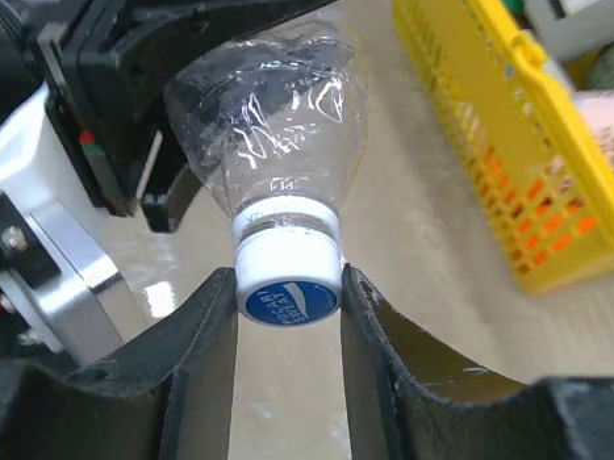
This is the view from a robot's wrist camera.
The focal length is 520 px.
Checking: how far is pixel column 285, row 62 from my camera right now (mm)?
173
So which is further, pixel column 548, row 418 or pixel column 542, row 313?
pixel column 542, row 313
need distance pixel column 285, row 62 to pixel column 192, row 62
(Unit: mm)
37
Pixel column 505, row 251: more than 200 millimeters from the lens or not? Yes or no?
yes
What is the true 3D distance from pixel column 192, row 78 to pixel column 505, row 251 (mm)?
416
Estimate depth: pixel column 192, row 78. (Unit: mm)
182
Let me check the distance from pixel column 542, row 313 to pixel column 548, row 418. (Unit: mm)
527
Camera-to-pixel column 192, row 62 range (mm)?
185
